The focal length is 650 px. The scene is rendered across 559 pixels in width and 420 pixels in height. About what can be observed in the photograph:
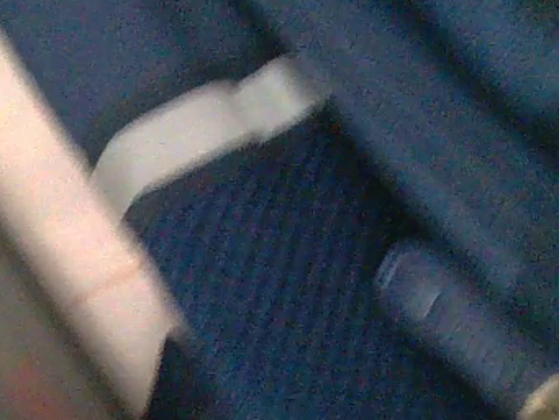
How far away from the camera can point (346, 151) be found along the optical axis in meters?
0.12

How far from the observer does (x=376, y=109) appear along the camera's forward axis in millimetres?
108

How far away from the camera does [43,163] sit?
160mm

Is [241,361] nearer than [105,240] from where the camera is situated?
Yes

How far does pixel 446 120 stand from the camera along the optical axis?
10.7 cm

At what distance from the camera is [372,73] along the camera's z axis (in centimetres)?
10.8

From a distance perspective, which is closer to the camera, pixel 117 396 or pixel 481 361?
pixel 481 361

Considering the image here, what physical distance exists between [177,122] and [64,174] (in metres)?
0.06

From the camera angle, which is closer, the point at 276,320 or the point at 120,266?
the point at 276,320

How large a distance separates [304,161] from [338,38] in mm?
21

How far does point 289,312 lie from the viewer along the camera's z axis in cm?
11.1

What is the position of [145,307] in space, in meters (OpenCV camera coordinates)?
(-0.034, 0.024, 0.157)

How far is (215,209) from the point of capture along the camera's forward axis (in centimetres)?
11.2

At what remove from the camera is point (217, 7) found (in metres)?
0.12

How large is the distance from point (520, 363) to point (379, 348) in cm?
2.2

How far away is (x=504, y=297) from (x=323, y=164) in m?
0.04

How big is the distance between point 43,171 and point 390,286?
9.5 cm

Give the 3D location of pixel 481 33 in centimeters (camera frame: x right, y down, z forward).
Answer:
(3.1, -2.7, 10.6)

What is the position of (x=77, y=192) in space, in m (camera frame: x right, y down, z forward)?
(-0.051, -0.004, 0.160)

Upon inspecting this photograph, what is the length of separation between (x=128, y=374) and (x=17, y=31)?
8.4cm

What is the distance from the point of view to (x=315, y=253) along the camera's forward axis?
0.11m
